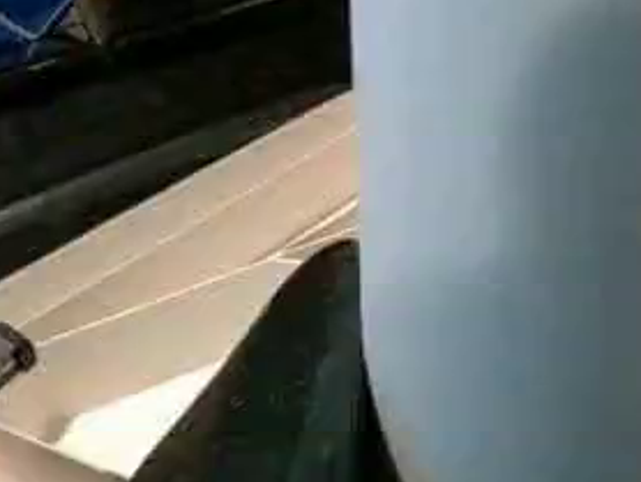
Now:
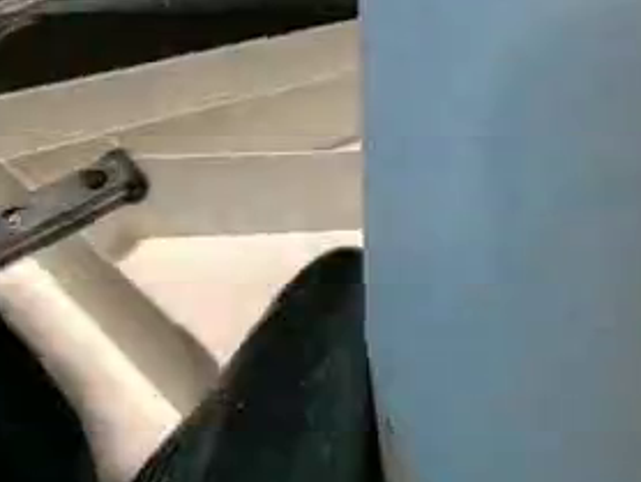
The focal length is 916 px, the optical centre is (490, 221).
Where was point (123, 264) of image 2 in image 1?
[67, 449]
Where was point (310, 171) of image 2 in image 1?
[216, 305]
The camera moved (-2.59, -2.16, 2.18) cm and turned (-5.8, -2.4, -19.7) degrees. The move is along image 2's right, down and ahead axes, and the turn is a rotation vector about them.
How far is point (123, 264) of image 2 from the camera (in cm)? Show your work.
In image 1: (67, 449)
Lens distortion: small
Without the rotation = (67, 449) rotated by (5.8, 2.4, 19.7) degrees = (82, 208)
Parallax in y = 208 - 264 = -56 px
Pixels from centre = 208 - 221 = -13 px
Depth = (focal length · move down - pixels from centre · move ahead) / parallax = (916 · (-2.16) - (-13) · 2.18) / (-56) = (-1978.56 - (-28.34)) / (-56) = -1950.22 / (-56) = 34.8 cm
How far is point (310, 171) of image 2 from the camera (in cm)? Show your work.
In image 1: (216, 305)
Lens distortion: small
Without the rotation = (216, 305) rotated by (5.8, 2.4, 19.7) degrees = (260, 124)
Parallax in x = 260 - 310 = -50 px
Pixels from centre = 260 - 490 = -230 px
Depth = (focal length · move right - pixels from centre · move ahead) / parallax = (916 · (-2.59) - (-230) · 2.18) / (-50) = (-2372.44 - (-501.4)) / (-50) = -1871.04 / (-50) = 37.4 cm
